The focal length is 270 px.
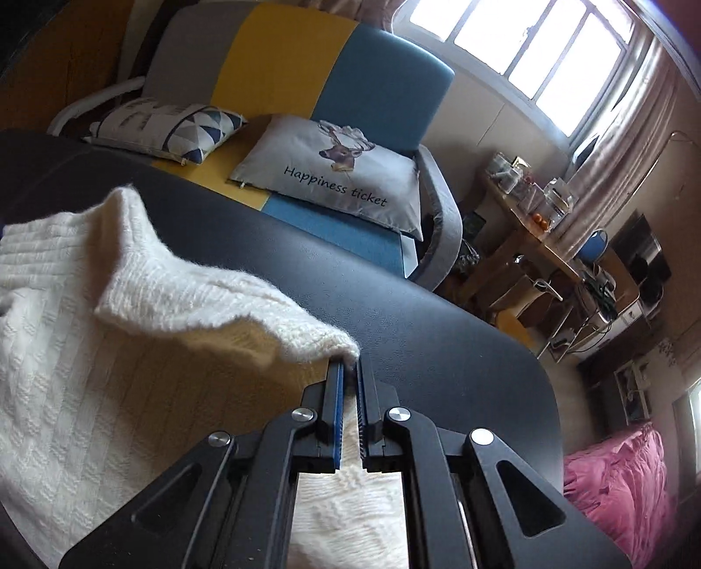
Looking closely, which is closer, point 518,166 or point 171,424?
point 171,424

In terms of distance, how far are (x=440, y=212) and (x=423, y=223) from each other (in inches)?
6.88

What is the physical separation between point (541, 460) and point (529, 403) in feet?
0.28

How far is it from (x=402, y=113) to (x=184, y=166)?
68.4 centimetres

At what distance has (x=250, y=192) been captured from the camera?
0.61 metres

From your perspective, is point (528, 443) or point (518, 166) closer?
point (528, 443)

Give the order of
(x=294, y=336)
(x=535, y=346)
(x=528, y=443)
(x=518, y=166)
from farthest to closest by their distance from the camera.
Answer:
1. (x=535, y=346)
2. (x=518, y=166)
3. (x=528, y=443)
4. (x=294, y=336)

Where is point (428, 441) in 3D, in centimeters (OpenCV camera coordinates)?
(2.2, 4.0, 6.1)

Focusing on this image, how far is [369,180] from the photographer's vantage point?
2.167ft

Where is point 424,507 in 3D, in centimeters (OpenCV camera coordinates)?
(1.6, 4.4, 4.0)

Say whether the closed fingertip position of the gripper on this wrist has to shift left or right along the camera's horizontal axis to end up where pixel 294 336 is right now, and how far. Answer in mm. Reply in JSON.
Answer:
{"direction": "left", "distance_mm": 22}

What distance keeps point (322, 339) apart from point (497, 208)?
4.341ft

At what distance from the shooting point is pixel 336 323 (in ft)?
0.79

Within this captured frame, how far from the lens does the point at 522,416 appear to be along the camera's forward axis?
25.6cm

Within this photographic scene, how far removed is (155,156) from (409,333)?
762mm

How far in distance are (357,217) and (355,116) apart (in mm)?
370

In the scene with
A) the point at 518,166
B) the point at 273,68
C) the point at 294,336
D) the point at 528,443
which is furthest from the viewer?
the point at 518,166

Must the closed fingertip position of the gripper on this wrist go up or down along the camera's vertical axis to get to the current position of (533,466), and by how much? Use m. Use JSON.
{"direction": "down", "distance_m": 0.174}

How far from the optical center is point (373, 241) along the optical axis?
667 mm

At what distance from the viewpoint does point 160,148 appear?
51.2 centimetres

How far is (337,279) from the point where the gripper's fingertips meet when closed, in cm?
15.7

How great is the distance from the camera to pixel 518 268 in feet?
2.89

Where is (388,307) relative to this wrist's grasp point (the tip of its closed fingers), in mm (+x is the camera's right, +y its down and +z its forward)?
(44, -20, 151)

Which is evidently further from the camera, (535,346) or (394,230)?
(535,346)

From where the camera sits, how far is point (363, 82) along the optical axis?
2.180 feet

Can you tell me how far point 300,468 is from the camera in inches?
2.40

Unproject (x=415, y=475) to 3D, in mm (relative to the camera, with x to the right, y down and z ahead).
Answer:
(16, 42, 50)
